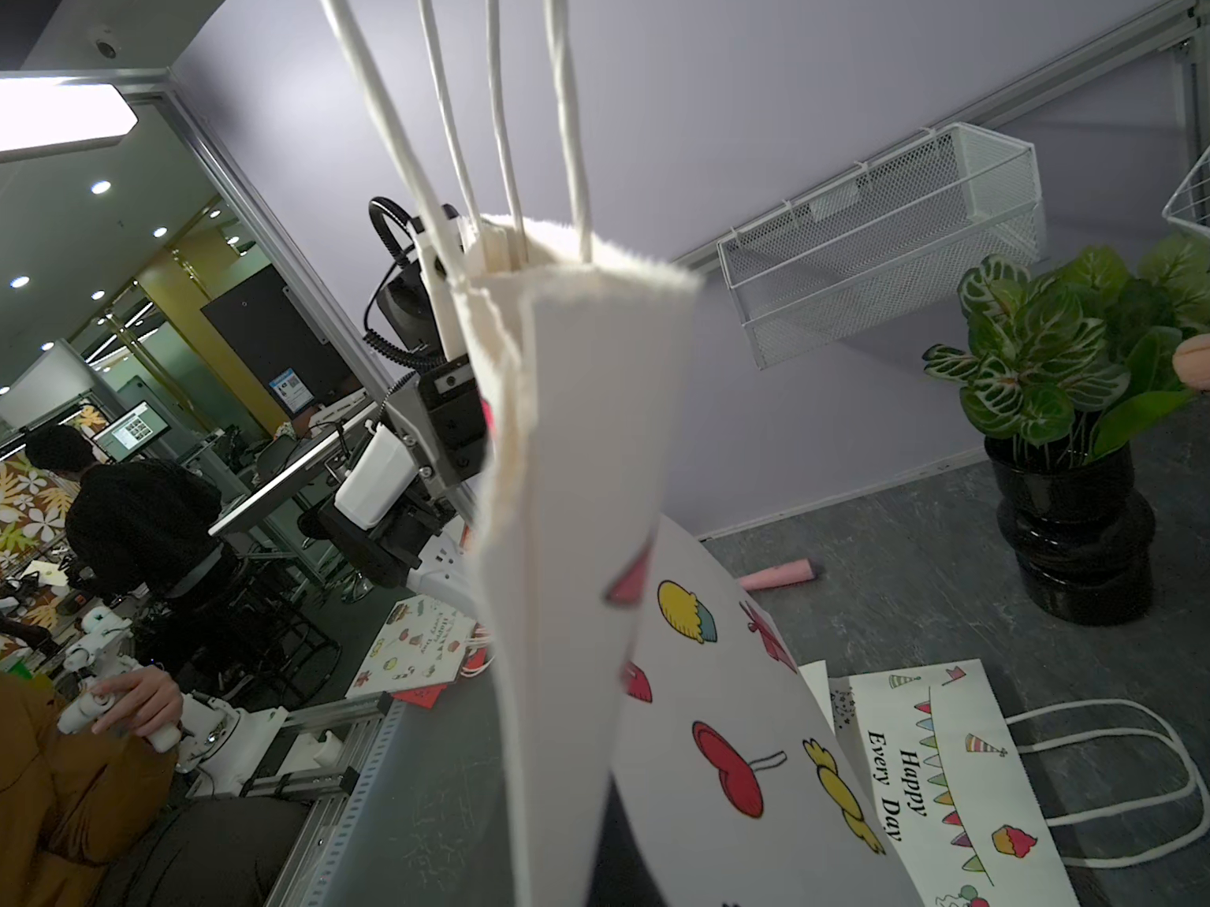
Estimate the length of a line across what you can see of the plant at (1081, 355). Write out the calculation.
True span ~ 14.7 cm
Opposite edges: (1070, 261), (1094, 459)
Apparent span = sqrt((1094 - 1070)**2 + (459 - 261)**2) = 199 px
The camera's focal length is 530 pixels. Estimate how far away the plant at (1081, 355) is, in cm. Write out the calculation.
Depth = focal length * true span / apparent span = 530 * 14.7 / 199 = 39.2 cm
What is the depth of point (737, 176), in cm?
63.8
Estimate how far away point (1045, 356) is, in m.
0.400
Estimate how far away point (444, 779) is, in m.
0.758
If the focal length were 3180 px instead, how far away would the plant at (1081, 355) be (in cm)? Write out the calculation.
Depth = focal length * true span / apparent span = 3180 * 14.7 / 199 = 234.9 cm
